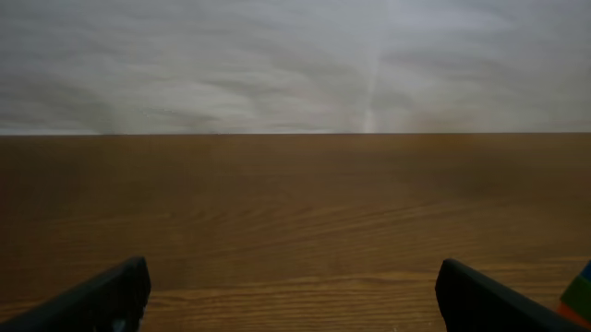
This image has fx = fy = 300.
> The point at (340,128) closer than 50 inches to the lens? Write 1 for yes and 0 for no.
1
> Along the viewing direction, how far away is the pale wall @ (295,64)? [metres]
Depth: 0.587 metres.
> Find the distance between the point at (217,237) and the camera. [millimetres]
That's 361 millimetres.
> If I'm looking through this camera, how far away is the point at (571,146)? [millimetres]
It's about 663 millimetres away.
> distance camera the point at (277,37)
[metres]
Looks like 0.559 metres.
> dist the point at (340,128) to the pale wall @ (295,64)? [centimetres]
About 17.3 centimetres, straight-line.
